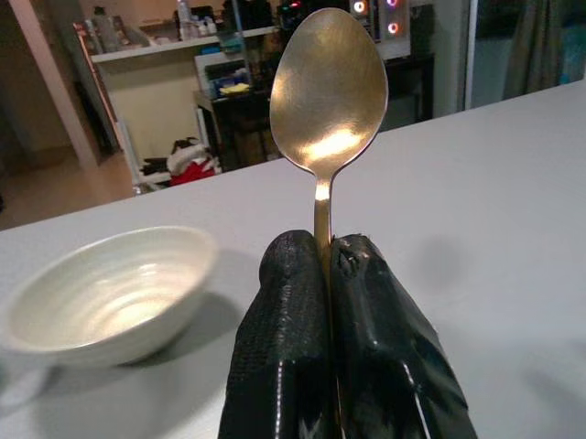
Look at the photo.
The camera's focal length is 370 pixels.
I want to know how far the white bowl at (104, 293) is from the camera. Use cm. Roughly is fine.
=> 33 cm
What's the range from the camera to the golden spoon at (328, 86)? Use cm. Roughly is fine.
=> 13 cm
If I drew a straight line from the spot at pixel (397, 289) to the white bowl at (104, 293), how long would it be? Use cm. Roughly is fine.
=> 33 cm
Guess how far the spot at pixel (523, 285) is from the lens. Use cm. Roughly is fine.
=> 30 cm
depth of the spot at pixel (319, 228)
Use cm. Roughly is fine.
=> 11 cm
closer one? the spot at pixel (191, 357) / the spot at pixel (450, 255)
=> the spot at pixel (191, 357)
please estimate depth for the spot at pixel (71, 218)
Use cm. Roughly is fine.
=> 62 cm
